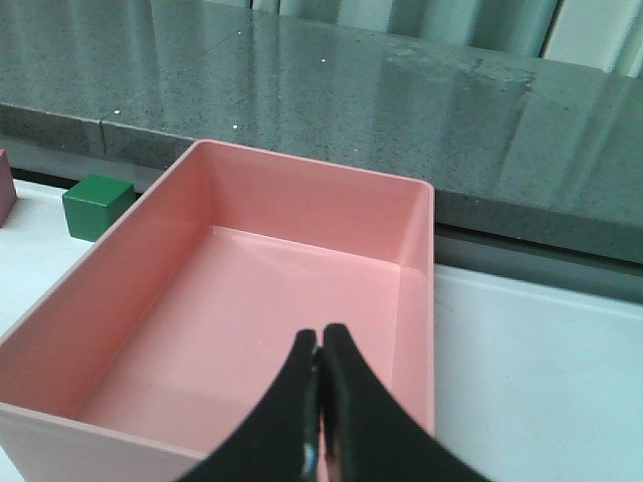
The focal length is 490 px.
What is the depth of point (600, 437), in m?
0.393
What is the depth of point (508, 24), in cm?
100.6
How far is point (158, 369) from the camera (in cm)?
38.6
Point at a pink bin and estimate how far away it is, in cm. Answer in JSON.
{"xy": [144, 356], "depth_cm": 39.3}
